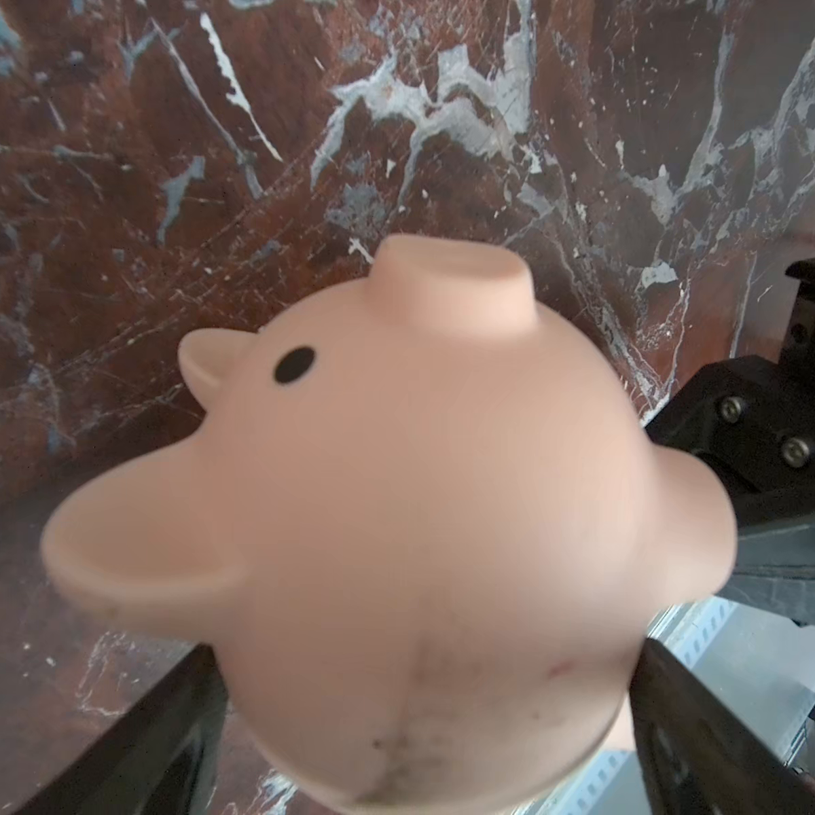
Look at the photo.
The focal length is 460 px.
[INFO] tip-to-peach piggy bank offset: 0.1 centimeters to the left; 4.6 centimeters up; 1.4 centimeters back
